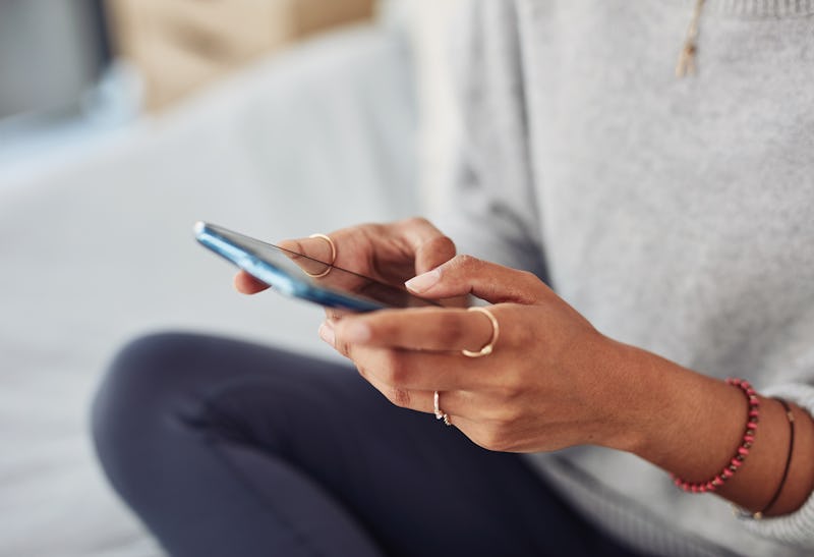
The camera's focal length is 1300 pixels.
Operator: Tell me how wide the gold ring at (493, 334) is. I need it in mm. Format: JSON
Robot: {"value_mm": 19}
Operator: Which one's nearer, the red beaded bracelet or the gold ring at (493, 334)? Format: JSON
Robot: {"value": "gold ring"}
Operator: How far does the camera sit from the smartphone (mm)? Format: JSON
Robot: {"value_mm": 570}
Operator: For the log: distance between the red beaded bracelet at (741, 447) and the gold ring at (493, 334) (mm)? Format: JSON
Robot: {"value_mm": 191}
